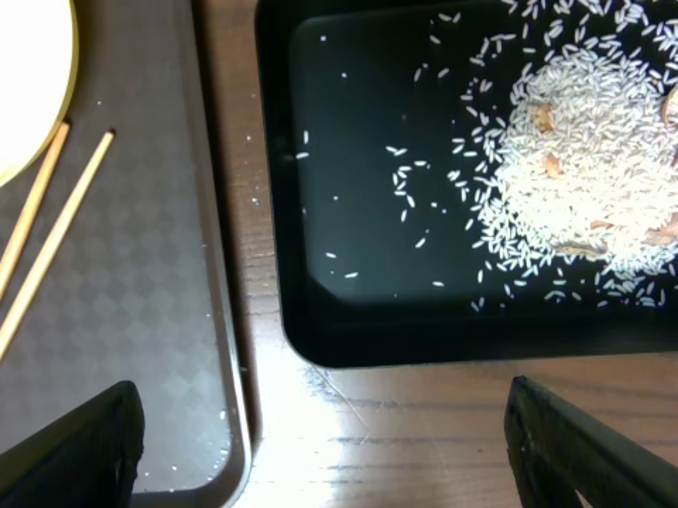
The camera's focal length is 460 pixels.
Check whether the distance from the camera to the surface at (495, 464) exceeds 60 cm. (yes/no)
no
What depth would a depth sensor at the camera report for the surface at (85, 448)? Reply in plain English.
The depth is 7.8 cm.
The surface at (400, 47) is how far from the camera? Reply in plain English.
Maybe 23.9 cm.
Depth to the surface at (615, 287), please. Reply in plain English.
Roughly 25.5 cm.
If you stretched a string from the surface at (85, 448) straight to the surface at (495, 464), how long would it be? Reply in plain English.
It's about 25.5 cm.
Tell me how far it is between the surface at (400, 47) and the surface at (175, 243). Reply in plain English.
Straight line: 16.1 cm.
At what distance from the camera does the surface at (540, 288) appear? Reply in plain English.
Maybe 25.6 cm.
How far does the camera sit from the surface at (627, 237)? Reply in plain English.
It's about 24.9 cm away.
